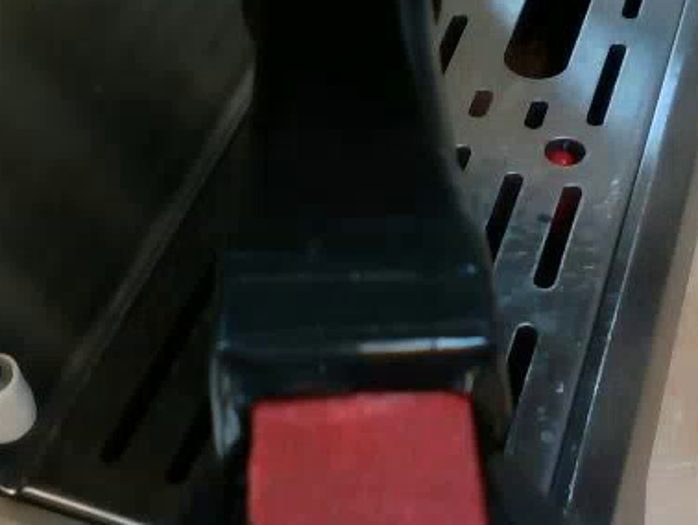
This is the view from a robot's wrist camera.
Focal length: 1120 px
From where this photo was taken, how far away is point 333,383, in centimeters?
9.8 cm

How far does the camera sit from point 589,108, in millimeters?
319 mm

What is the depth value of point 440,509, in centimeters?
9.0 cm

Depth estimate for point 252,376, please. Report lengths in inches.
3.8 in

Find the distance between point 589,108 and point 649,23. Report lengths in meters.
0.042 m

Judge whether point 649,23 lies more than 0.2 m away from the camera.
Yes

